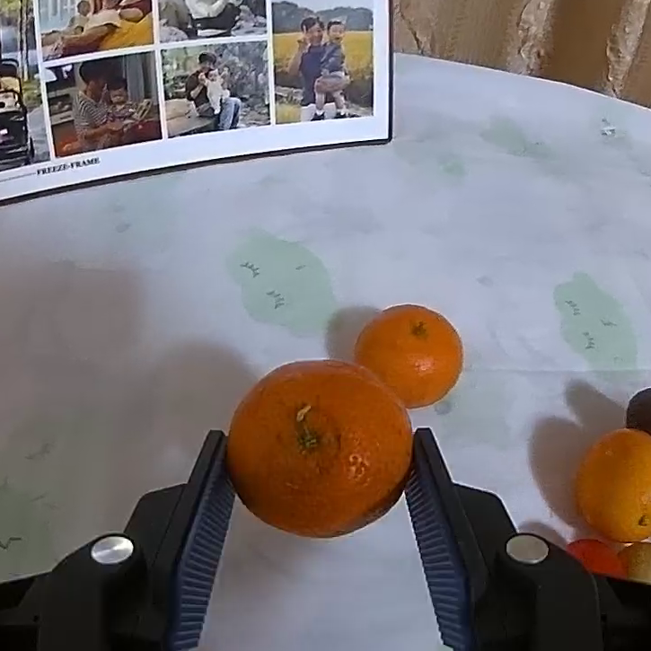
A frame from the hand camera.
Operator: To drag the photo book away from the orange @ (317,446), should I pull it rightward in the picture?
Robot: no
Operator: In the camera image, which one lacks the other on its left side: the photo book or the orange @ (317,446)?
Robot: the photo book
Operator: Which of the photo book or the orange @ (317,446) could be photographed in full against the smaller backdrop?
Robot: the orange
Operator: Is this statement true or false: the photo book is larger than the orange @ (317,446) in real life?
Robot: true
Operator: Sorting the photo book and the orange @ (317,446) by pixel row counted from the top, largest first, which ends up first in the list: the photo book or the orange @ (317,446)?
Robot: the orange
